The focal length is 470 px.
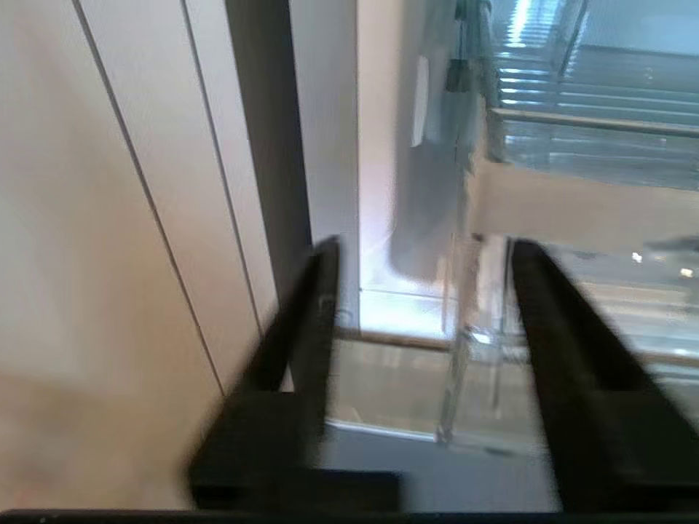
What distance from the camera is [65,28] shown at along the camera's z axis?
0.763ft

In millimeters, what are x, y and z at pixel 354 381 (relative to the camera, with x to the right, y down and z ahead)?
(4, 71, 281)

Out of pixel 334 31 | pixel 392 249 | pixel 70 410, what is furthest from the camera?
pixel 70 410

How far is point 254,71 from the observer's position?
258 mm

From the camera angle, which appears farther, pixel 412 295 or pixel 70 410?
pixel 70 410

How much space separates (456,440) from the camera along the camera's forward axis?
0.26 meters

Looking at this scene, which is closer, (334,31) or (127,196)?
(334,31)

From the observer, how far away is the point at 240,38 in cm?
24.6

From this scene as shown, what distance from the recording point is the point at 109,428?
1.638ft

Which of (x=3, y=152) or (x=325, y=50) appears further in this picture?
(x=3, y=152)

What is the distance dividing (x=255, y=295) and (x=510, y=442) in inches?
7.68

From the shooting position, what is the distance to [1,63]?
0.25m

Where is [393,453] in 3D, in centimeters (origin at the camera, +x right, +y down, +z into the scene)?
(2.5, 10.9, 26.6)

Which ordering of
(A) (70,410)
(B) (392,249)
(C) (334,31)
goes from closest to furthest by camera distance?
(C) (334,31), (B) (392,249), (A) (70,410)

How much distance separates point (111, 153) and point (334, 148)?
0.13 metres

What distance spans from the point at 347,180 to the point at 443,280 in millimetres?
85

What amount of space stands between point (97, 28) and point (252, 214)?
4.77 inches

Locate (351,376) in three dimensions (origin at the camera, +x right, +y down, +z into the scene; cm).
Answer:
(0.2, 6.9, 28.4)

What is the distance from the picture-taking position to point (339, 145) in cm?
22.9

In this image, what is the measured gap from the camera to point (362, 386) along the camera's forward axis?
0.28 m

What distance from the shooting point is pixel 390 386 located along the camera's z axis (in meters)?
0.28

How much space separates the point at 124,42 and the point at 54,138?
8.0 centimetres
